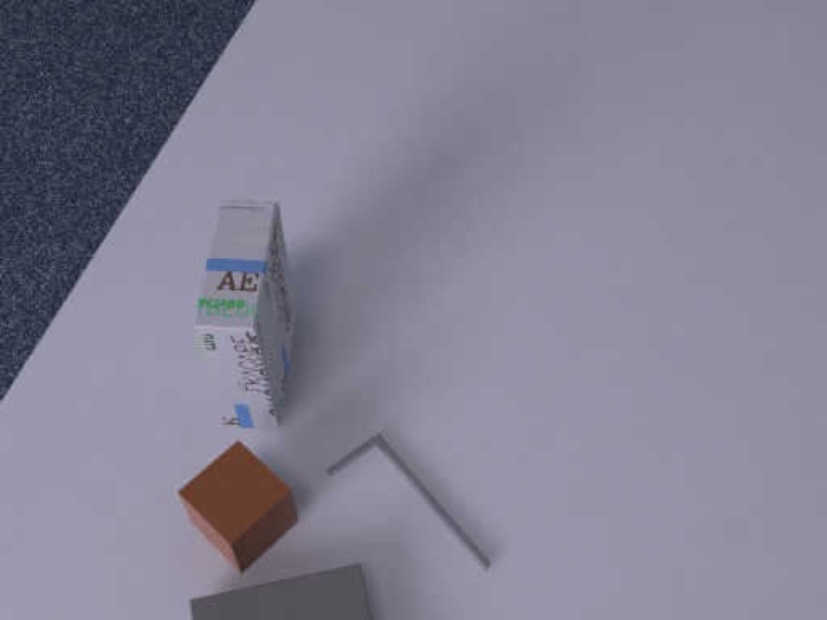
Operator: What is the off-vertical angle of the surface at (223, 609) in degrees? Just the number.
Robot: 90
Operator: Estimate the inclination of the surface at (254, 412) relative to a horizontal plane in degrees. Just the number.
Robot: 90
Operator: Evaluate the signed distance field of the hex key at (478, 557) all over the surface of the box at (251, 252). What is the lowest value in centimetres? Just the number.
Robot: 2.2
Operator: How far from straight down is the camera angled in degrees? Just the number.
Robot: 34
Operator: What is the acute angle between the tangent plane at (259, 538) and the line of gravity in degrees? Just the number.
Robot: 0
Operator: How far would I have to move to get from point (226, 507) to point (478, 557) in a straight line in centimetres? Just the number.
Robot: 7.7
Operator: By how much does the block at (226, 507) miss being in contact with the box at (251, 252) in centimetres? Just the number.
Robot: 1.6
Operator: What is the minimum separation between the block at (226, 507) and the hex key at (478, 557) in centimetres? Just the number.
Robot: 1.7
